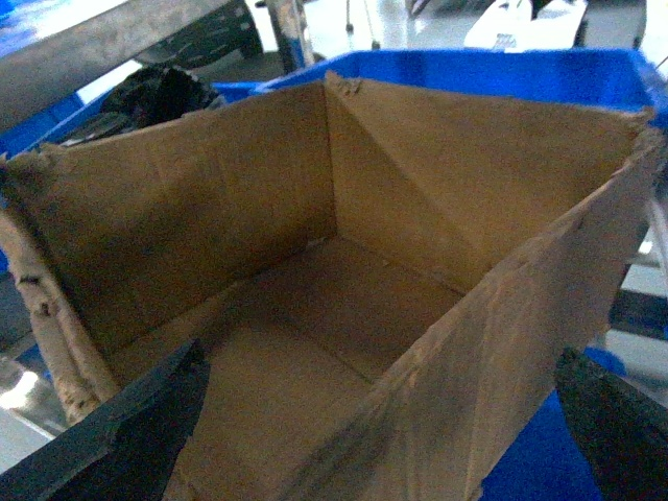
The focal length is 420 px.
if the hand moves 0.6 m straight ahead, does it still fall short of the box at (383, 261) No
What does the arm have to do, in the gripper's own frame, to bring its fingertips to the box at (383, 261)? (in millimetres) Move 36 mm right, 173 mm down and 340 mm forward.
